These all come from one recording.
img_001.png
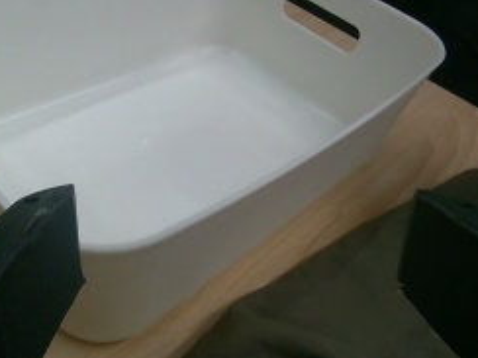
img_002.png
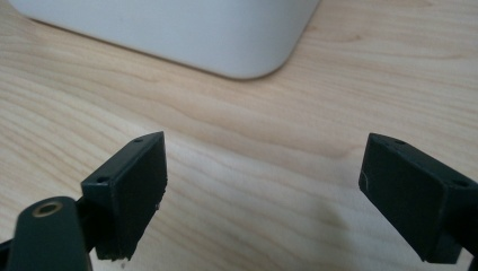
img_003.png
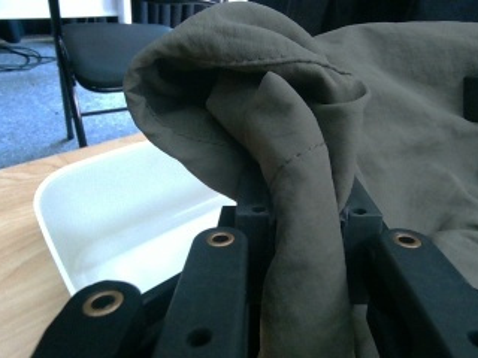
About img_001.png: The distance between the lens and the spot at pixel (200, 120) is thirteen inches.
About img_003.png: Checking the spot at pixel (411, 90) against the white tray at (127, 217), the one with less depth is the spot at pixel (411, 90).
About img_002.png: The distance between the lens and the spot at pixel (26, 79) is seven inches.
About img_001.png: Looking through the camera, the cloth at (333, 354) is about seven inches away.
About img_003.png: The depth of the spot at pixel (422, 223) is five inches.
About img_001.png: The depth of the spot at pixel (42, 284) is three inches.
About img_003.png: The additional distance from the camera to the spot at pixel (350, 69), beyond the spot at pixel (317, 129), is three inches.
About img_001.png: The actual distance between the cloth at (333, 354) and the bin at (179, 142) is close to seven inches.
